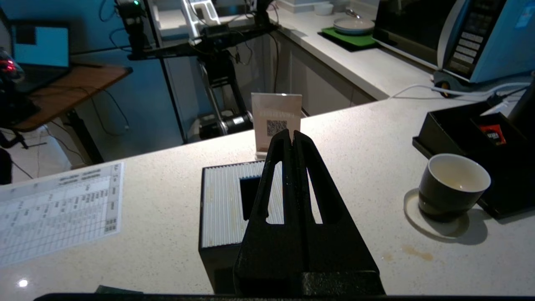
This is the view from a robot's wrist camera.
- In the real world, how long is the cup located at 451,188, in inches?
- 4.7in
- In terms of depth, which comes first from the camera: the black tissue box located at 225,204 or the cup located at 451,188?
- the black tissue box
